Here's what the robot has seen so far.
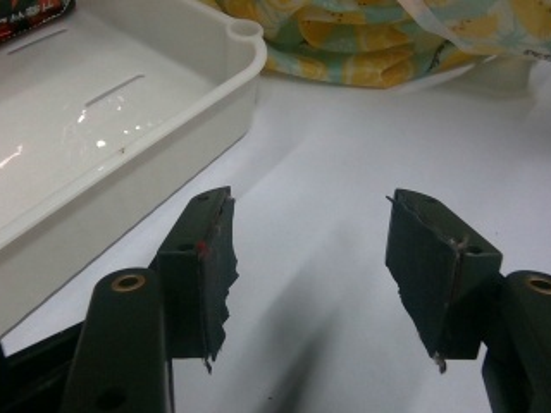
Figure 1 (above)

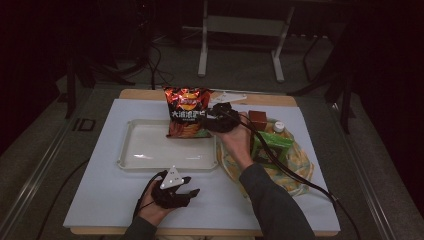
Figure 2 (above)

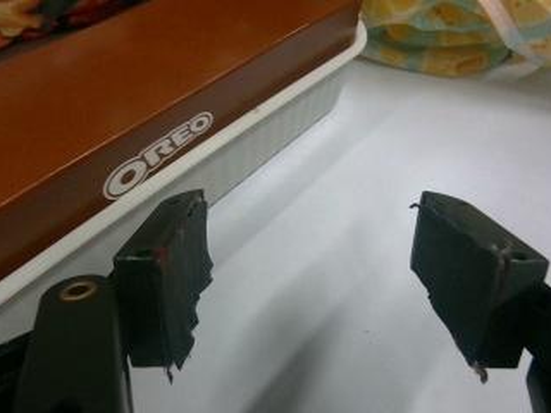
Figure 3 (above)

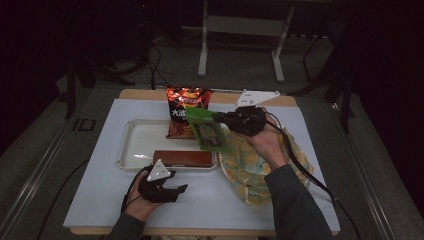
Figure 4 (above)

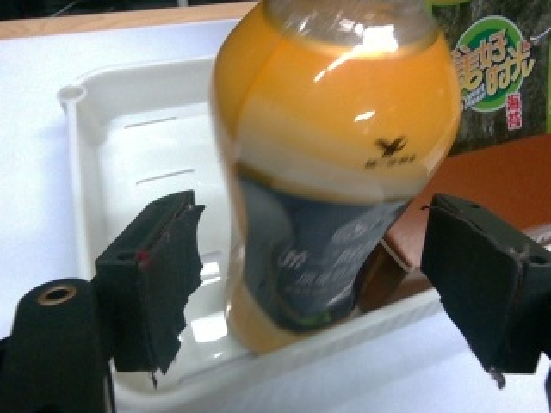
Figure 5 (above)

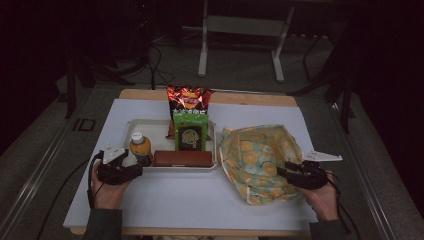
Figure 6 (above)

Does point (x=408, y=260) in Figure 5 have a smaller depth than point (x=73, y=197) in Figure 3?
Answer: Nope
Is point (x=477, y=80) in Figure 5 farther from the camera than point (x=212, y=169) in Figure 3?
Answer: Yep
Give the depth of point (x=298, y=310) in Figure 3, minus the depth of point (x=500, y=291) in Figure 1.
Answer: 0.064m
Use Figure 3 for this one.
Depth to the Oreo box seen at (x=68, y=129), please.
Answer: Approximately 0.097m
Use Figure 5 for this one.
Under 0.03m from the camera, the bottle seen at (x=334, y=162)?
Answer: Nope
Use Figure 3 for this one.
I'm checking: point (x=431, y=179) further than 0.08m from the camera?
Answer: Yep
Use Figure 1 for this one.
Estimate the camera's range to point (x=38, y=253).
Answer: Approximately 0.111m
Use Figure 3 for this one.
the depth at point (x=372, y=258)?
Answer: Approximately 0.150m
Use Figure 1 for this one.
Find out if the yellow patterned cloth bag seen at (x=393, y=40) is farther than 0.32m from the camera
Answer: Nope
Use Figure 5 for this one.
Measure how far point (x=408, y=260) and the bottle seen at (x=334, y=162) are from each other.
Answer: Approximately 0.079m
